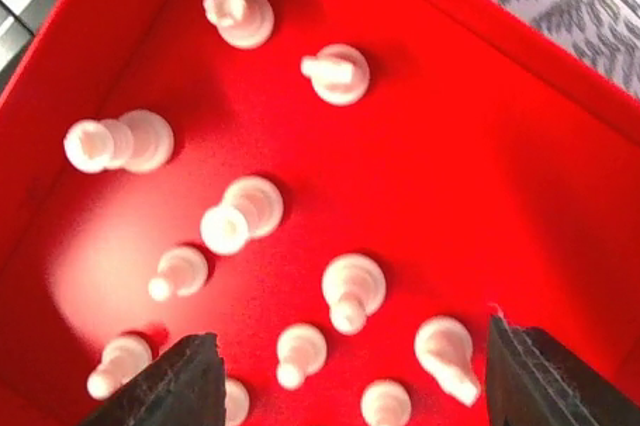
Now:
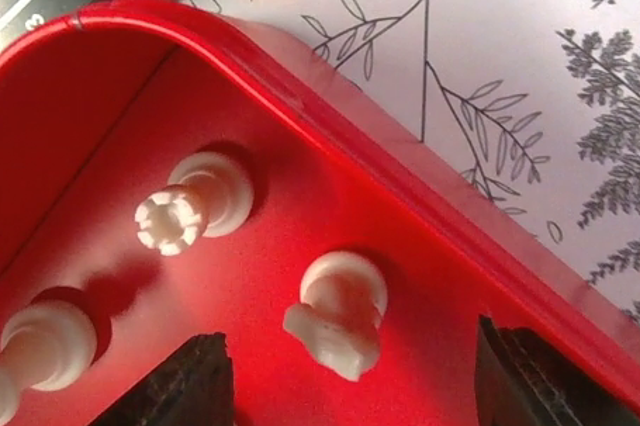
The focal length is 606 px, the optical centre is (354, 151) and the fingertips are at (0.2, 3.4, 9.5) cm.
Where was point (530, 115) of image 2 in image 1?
out of view
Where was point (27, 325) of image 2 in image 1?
[131, 122]
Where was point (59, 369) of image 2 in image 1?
[152, 150]
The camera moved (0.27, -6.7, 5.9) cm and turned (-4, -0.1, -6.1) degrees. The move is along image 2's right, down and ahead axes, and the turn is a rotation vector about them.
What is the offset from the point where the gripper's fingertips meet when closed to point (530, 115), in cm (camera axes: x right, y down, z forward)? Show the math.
Match in image 1: out of view, so can't triangulate
Depth by eye ≈ 12.3 cm
Right of the camera = (x - centre x) × depth / focal length = (530 - 354) × 12.3 / 606 = 3.6 cm
Down from the camera = (y - centre y) × depth / focal length = (115 - 151) × 12.3 / 606 = -0.7 cm
From the fingertips = (right, down, depth) - fingertips = (3.6, -0.7, 12.3) - (0.2, 3.4, 9.5) = (3.4, -4.1, 2.8) cm
Between the fingers? no
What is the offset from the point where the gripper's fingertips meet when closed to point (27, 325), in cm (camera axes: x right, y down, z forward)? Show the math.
Match in image 1: (131, 122)
Lens distortion: small
With the camera's turn undone = (131, 122) rotated by (4, 0.1, 6.1) degrees = (137, 56)
Disparity in y = 56 - 325 = -269 px
Pixels from centre = 56 - 151 = -95 px
Depth = (focal length × move down - pixels from centre × move ahead) / disparity = (606 × (-6.7) - (-95) × 5.9) / (-269) = (-4060.2 - (-560.5)) / (-269) = -3499.7 / (-269) = 13.0 cm
Right of the camera = (x - centre x) × depth / focal length = (27 - 354) × 13.0 / 606 = -7.0 cm
Down from the camera = (y - centre y) × depth / focal length = (325 - 151) × 13.0 / 606 = 3.7 cm
From the fingertips = (right, down, depth) - fingertips = (-7.0, 3.7, 13.0) - (0.2, 3.4, 9.5) = (-7.2, 0.3, 3.5) cm
Between the fingers? no
